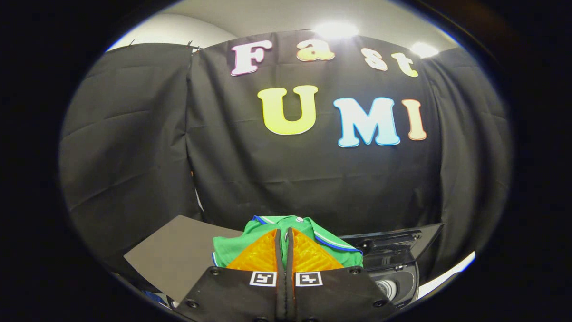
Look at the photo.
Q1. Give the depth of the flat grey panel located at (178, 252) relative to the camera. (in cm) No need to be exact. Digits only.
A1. 23

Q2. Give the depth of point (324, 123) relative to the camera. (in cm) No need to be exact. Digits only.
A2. 81

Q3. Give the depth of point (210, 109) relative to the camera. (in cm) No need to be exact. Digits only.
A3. 78

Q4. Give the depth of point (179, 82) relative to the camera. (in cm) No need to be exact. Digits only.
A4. 68

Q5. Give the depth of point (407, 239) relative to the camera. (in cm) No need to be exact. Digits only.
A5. 25

